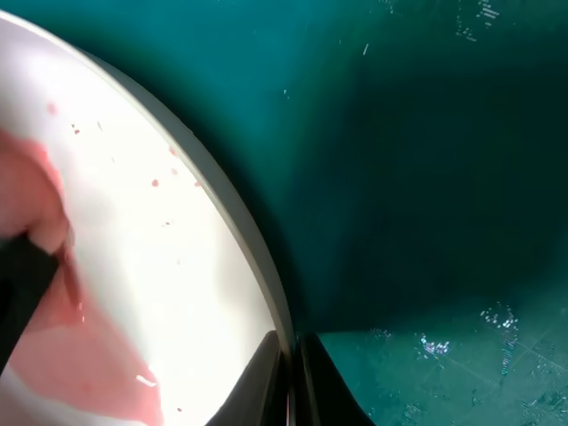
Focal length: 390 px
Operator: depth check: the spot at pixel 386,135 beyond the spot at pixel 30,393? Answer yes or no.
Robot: No
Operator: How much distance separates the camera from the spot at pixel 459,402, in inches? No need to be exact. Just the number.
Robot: 4
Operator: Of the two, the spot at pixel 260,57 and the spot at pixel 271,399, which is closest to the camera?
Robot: spot at pixel 271,399
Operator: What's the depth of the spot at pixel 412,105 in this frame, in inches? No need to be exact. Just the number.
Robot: 3
